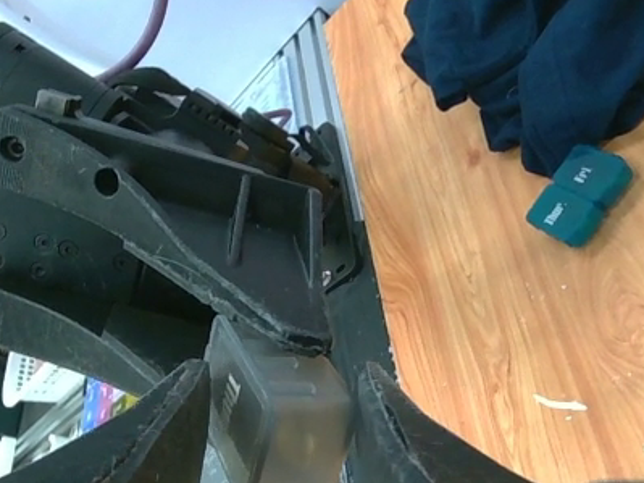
1. closest to fingertips? the teal double box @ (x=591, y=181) / the dark blue cloth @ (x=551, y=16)
Looks like the teal double box.
